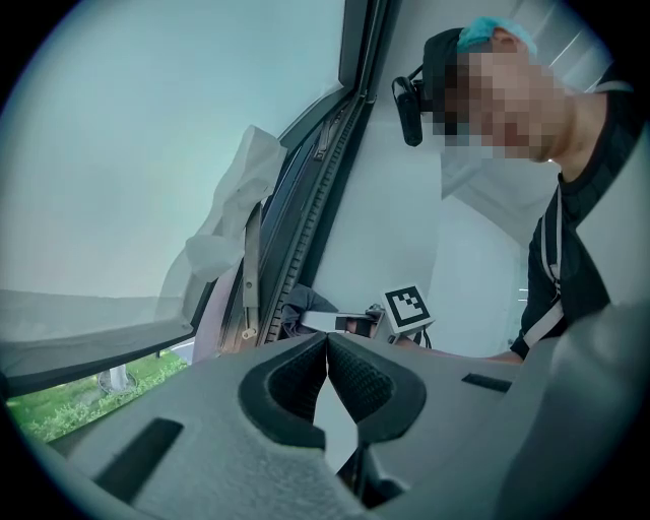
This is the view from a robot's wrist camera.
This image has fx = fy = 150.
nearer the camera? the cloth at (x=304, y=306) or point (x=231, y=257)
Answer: Point (x=231, y=257).
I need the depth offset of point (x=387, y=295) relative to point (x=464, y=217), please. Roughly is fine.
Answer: -47 inches.
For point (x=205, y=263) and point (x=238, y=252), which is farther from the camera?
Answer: Point (x=238, y=252).
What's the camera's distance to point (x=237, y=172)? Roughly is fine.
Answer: 8 inches.
